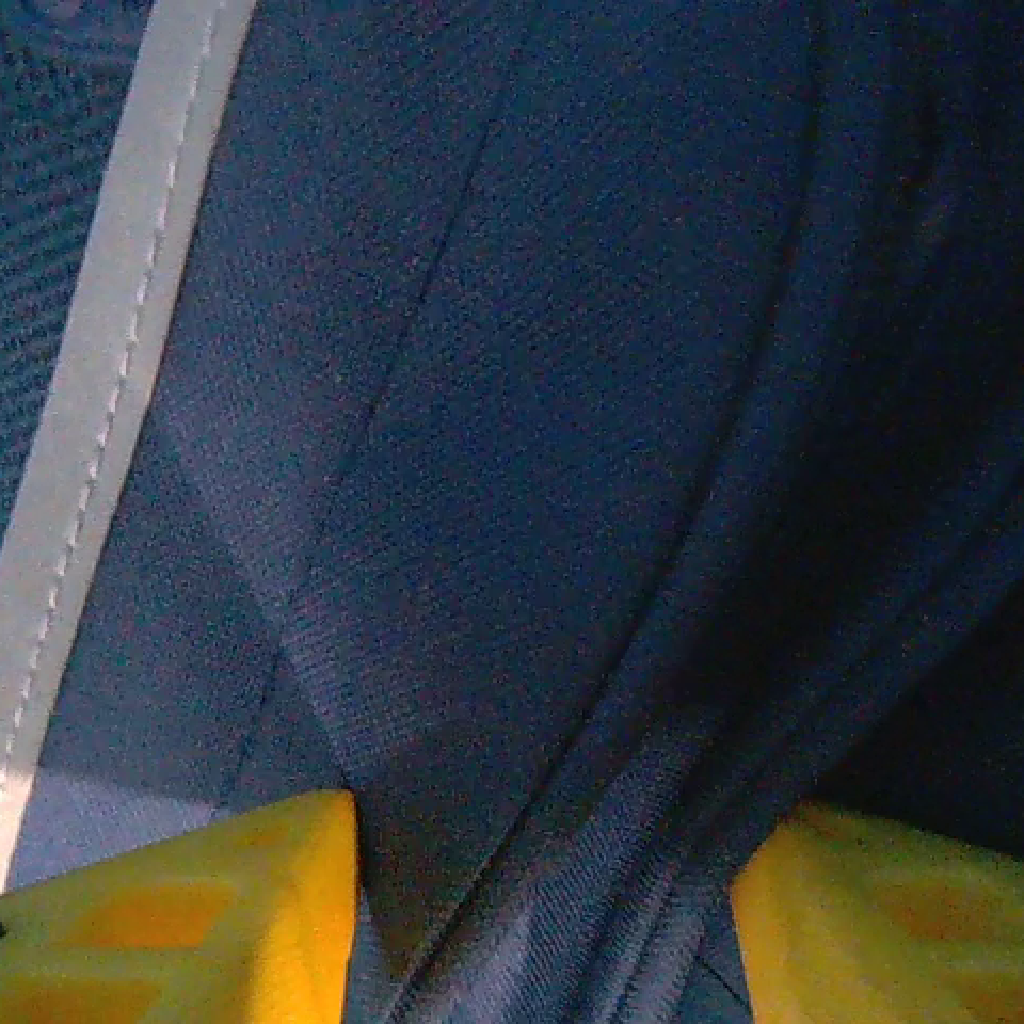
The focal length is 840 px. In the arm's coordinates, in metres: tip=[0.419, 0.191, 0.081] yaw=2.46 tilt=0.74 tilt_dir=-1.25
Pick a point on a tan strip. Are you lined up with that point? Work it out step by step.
Tan strip: at (193, 41)
Spot straight below the gripper: (542, 830)
Offset right in the picture ≈ -0.030 m
Offset up in the picture ≈ 0.086 m
Picture right, in the arm's axes = (cos(yaw), sin(yaw)) = (cos(2.46), sin(2.46)) = (-0.777, 0.630)
Picture up, in the arm's axes = (-sin(yaw), cos(yaw)) = (-0.630, -0.777)
Move = offset right × picture right + offset up × picture up = -0.030 × (-0.777, 0.630) + 0.086 × (-0.630, -0.777) = (-0.031, -0.086) m
Goal = tip + move = (0.419, 0.191) + (-0.031, -0.086) = (0.388, 0.105) m
Distance to move = √((-0.031)² + (-0.086)²) = 0.091 m
Lined up (within 0.02 m)? 0.091 ≥ 0.02, so no
